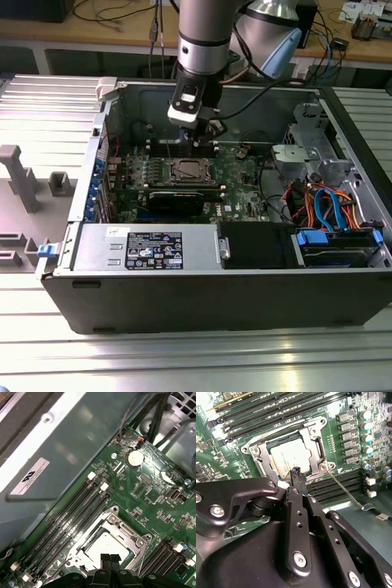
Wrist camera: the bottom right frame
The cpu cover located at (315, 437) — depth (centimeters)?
Maybe 18.7 centimeters.
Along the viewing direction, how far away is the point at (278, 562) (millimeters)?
Somewhere near 65 millimeters.
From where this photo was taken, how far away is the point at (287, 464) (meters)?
The point at (287, 464) sits about 0.194 meters away.
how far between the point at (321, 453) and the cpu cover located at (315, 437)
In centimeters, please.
approx 2.0 centimeters
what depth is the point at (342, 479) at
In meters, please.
Around 0.219 meters.
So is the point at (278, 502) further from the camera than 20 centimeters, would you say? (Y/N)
N.
